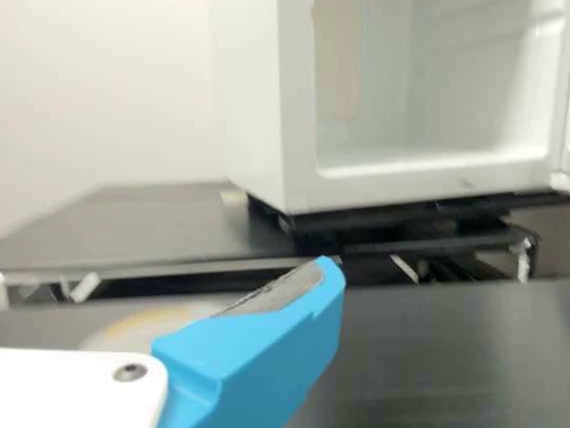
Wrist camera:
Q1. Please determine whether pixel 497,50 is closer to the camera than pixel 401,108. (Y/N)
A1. Y.

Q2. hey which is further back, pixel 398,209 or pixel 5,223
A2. Pixel 5,223.

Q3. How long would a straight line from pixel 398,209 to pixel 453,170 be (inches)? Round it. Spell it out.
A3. Two inches.

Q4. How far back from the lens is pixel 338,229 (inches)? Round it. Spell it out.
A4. Sixteen inches.

